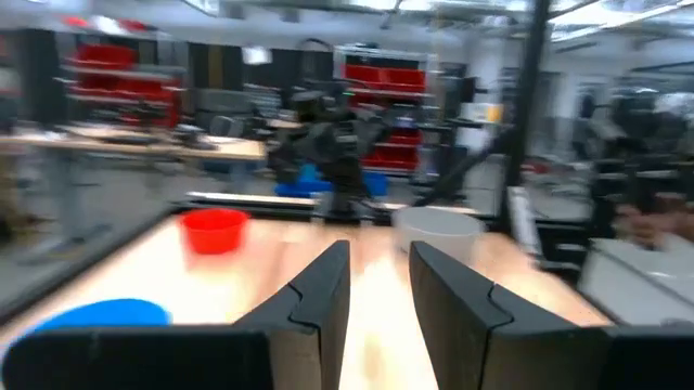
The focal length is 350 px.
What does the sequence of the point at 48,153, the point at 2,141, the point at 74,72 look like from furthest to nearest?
the point at 74,72
the point at 48,153
the point at 2,141

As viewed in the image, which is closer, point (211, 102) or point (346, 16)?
point (211, 102)

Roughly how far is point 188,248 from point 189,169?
270.6 centimetres

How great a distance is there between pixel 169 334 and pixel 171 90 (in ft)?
17.314

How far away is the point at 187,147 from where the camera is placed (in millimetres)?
2198

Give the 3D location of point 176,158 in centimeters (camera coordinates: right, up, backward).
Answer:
(-109.8, 25.4, -220.7)

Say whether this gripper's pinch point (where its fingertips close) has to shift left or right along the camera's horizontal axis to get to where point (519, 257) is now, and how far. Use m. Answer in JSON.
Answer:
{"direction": "right", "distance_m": 0.321}

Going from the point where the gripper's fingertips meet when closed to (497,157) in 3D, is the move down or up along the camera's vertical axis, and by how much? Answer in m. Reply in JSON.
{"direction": "up", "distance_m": 0.119}

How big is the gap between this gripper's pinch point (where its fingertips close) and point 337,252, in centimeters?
2.0

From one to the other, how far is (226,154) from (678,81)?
539.2 centimetres

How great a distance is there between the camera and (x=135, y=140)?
2274mm

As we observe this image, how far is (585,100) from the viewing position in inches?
182.46

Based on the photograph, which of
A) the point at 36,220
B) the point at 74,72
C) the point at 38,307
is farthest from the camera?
the point at 74,72

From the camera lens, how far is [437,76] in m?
4.334

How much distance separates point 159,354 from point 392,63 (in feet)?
16.585

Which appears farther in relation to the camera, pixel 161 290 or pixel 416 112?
pixel 416 112

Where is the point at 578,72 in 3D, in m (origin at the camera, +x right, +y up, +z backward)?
(3.019, 1.679, -4.597)

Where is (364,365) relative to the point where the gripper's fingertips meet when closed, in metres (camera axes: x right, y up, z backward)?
(0.006, -0.158, -0.262)

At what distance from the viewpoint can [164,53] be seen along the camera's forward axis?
178.33 inches

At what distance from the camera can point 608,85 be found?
4.518 meters

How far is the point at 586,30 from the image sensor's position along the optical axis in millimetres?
4381

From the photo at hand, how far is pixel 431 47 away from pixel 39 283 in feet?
16.121

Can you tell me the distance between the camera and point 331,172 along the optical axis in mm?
747

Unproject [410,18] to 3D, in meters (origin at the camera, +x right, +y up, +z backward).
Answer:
(0.795, 2.374, -4.605)

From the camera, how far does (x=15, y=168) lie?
9.445 ft

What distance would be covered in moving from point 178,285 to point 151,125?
283.9 cm

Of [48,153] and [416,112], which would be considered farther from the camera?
[416,112]
